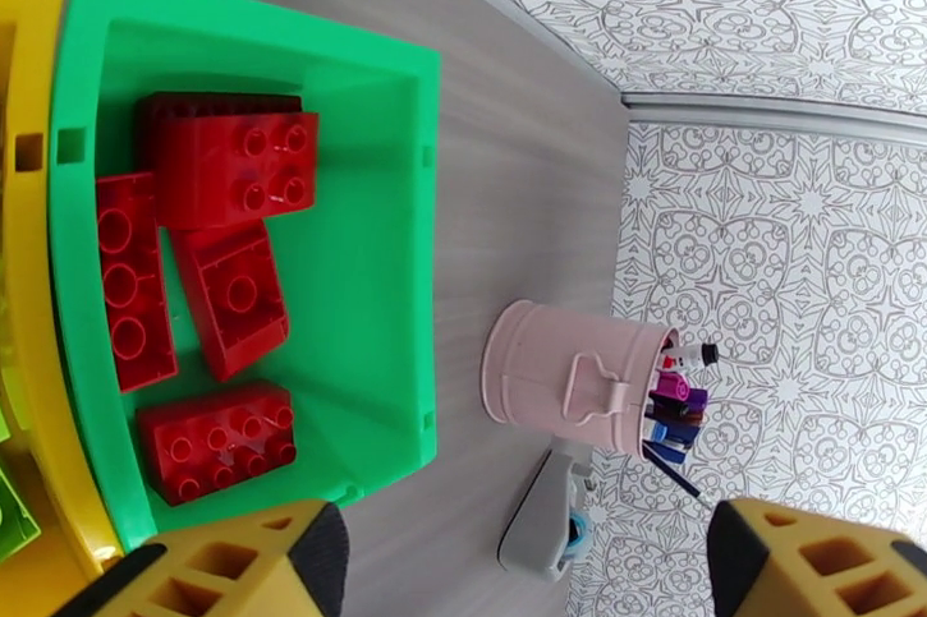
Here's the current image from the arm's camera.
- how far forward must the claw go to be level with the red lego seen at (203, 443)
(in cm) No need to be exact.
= 5
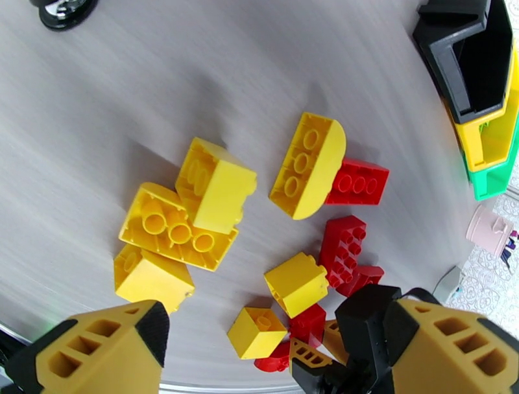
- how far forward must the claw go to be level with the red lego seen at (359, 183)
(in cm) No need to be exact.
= 12
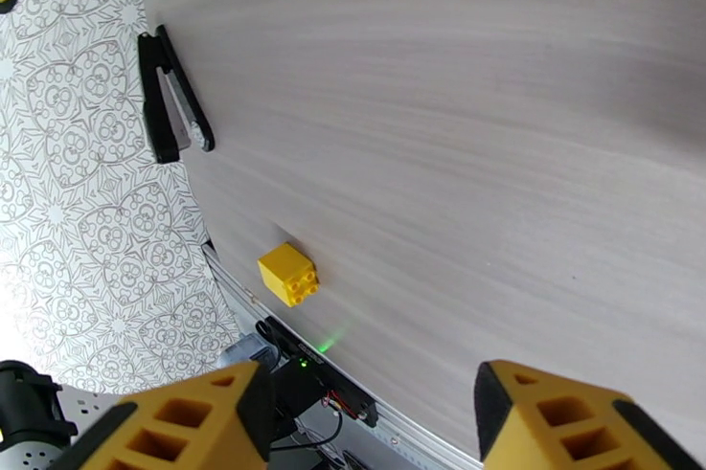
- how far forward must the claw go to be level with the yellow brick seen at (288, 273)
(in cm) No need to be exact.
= 19
